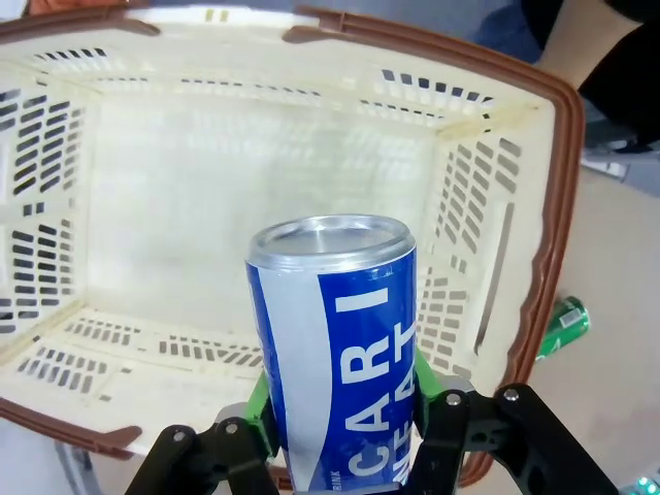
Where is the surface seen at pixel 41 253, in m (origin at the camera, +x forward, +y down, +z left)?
(0.270, -0.001, 0.265)

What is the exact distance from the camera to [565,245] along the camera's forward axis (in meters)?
0.177

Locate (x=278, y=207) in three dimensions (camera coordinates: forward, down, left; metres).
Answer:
(0.356, -0.044, 0.051)

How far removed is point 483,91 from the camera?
190 millimetres

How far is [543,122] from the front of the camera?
18.1cm

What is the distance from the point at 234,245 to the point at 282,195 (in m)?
0.068

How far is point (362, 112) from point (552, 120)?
0.640 feet

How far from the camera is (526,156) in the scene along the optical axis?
20.3cm

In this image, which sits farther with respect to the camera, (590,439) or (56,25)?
(590,439)

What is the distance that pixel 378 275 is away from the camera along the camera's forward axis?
0.092m

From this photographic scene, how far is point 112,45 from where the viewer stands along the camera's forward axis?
0.559 ft

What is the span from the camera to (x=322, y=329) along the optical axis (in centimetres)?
9.4

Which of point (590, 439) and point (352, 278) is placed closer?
point (352, 278)

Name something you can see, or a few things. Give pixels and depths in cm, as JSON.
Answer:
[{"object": "Shopping basket", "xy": [562, 206], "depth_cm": 17.3}, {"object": "tabletop", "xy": [619, 299], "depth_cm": 41.8}, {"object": "blue-and-white can", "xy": [334, 340], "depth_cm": 9.4}, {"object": "green can", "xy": [562, 325], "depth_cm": 36.3}]

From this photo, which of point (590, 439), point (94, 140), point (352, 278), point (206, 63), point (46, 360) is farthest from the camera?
point (590, 439)

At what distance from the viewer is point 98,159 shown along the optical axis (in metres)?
0.330

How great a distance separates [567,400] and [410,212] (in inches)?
14.83

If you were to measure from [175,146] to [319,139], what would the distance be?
0.463ft
